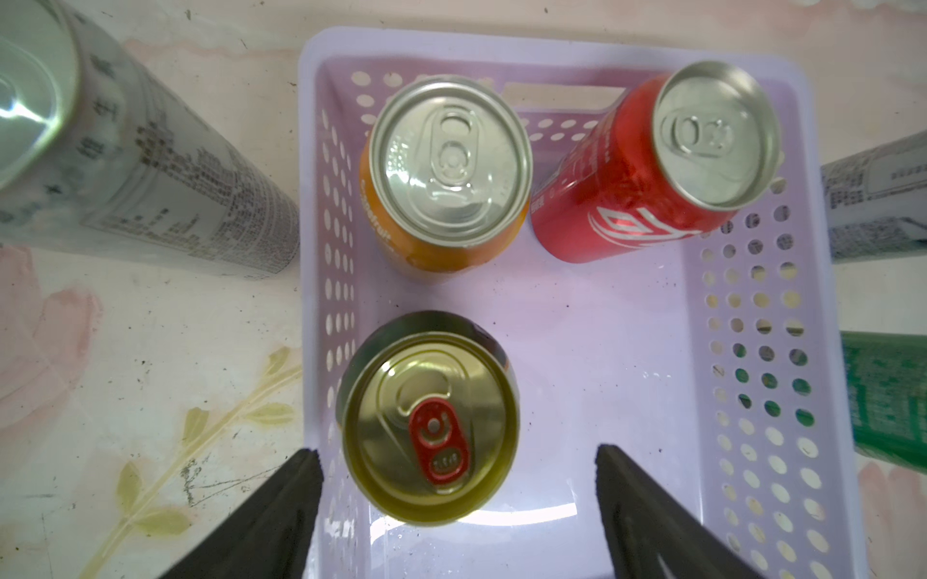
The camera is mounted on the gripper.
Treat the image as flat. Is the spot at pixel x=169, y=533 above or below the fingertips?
Below
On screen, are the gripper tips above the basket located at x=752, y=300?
No
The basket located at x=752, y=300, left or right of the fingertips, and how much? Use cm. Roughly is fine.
right 18
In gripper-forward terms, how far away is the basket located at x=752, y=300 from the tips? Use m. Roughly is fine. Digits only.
0.11
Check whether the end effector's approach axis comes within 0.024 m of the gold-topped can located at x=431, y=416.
Yes
